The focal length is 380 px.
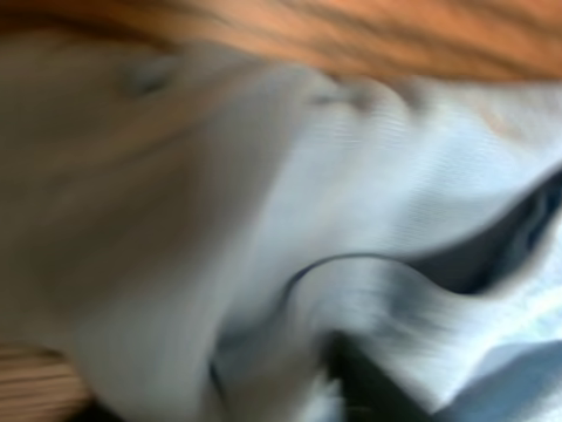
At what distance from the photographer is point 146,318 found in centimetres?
6.8

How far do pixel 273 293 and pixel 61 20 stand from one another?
0.063 metres

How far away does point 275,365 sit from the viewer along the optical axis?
87 millimetres

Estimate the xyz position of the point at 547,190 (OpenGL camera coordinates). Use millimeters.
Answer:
(66, 5, -97)

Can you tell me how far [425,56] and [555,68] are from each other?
0.041m

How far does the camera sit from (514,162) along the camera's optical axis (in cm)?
8.6

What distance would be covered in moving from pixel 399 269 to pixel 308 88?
47 mm

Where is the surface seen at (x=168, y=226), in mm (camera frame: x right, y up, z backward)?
(-20, -3, -66)

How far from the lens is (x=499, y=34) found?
0.297 feet

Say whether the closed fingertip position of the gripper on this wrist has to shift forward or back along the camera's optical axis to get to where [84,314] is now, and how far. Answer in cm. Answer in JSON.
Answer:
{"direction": "back", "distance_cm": 2.7}

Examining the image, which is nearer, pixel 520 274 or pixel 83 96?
pixel 83 96

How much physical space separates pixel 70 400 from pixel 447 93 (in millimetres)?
110

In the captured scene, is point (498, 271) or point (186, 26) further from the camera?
point (498, 271)

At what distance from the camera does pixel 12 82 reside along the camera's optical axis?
5.9cm

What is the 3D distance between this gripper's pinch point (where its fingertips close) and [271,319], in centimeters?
1.6

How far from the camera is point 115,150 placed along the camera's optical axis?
6.3 cm

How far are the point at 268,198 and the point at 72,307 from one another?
42mm

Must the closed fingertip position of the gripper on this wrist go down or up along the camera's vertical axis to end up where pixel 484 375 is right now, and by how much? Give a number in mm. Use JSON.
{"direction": "down", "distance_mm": 19}

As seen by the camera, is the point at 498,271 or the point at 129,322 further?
the point at 498,271

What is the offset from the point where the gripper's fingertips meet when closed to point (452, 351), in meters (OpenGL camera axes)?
(0.050, -0.002, -0.003)

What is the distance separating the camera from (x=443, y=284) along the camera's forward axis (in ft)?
0.315

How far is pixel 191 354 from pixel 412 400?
4.1 cm

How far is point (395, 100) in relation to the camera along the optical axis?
72 millimetres

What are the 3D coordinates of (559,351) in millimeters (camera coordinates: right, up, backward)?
(88, -45, -125)

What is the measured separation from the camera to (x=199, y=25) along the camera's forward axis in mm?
68
